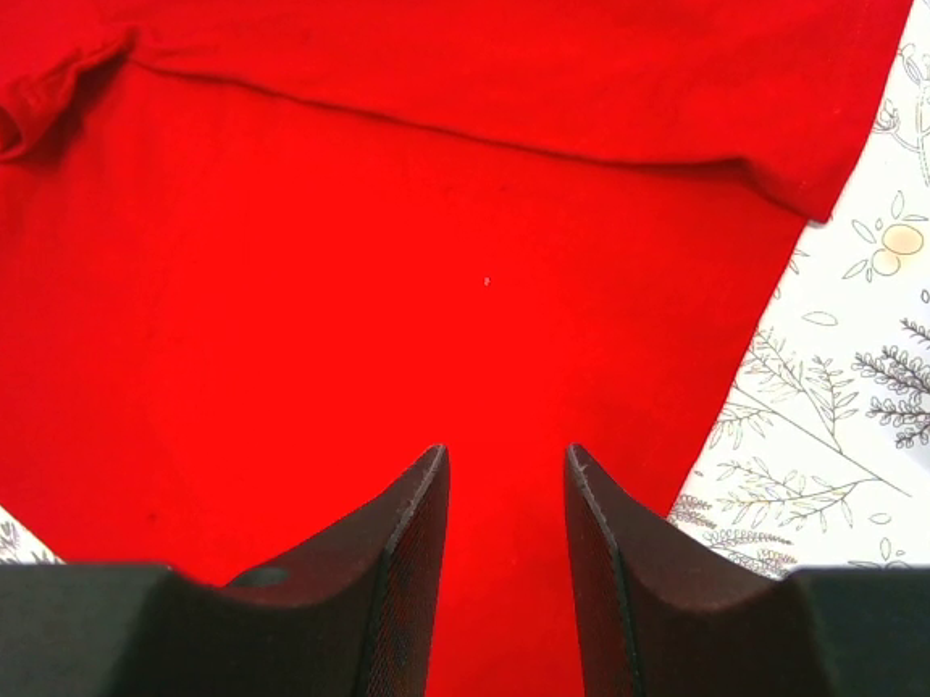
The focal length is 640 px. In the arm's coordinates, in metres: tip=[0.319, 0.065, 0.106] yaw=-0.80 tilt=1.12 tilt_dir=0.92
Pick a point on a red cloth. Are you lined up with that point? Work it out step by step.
Red cloth: pixel (268, 289)
Going straight down, the gripper lands at: (581, 482)
Gap right in the image ≈ -0.145 m
Gap up in the image ≈ 0.091 m
Image right, in the arm's axes = (cos(yaw), sin(yaw)) = (cos(-0.80), sin(-0.80)) = (0.697, -0.717)
Image up, in the arm's axes = (-sin(yaw), cos(yaw)) = (0.717, 0.697)
Move = gap right × image right + gap up × image up = -0.145 × (0.697, -0.717) + 0.091 × (0.717, 0.697) = (-0.036, 0.167) m
Target = tip + move = (0.319, 0.065) + (-0.036, 0.167) = (0.283, 0.232) m
Distance to move = √((-0.036)² + 0.167²) = 0.171 m
Lined up (within 0.02 m)? 0.171 ≥ 0.02, so no
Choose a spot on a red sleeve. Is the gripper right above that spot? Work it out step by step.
Red sleeve: pixel (762, 76)
Going straight down, the gripper lands at: (581, 482)
Gap right in the image ≈ 0.075 m
Gap up in the image ≈ 0.149 m
Image right, in the arm's axes = (cos(yaw), sin(yaw)) = (cos(-0.80), sin(-0.80)) = (0.697, -0.717)
Image up, in the arm's axes = (-sin(yaw), cos(yaw)) = (0.717, 0.697)
Move = gap right × image right + gap up × image up = 0.075 × (0.697, -0.717) + 0.149 × (0.717, 0.697) = (0.159, 0.050) m
Target = tip + move = (0.319, 0.065) + (0.159, 0.050) = (0.478, 0.115) m
Distance to move = √(0.159² + 0.050²) = 0.167 m
Lined up (within 0.02 m)? 0.167 ≥ 0.02, so no
